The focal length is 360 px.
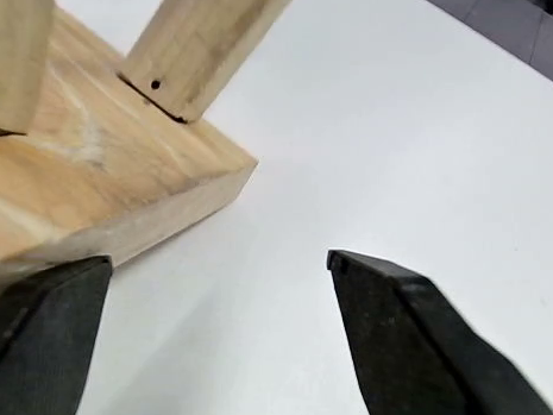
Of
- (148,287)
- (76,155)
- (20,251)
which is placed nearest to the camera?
(20,251)

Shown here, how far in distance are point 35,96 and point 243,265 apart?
10.5 cm

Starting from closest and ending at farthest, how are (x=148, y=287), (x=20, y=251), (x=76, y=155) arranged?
(x=20, y=251)
(x=76, y=155)
(x=148, y=287)

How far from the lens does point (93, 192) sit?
92mm

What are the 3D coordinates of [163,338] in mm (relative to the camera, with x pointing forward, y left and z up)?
(137, 44, -52)

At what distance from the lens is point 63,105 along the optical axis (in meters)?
0.12

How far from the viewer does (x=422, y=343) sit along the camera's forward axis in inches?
2.48

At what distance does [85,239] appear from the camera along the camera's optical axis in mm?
85

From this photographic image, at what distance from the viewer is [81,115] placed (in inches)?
4.60

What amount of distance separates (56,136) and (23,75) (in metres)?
0.02

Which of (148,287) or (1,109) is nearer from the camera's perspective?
(1,109)

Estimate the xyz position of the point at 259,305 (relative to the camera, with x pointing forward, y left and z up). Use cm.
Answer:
(15.6, 0.7, -4.3)

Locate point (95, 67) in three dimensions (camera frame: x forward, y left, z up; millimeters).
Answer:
(152, 79, 62)

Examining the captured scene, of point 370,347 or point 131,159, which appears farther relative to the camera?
point 131,159

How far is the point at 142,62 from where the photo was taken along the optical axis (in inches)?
6.03

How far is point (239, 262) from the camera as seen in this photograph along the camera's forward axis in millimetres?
164

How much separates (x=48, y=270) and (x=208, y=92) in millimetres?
105

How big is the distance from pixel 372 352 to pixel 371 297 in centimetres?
1.1

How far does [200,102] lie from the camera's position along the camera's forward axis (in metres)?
0.16

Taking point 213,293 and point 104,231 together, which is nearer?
point 104,231

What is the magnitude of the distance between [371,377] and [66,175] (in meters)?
0.09

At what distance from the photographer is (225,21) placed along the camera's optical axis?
0.464 ft

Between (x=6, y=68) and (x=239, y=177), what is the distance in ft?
0.33
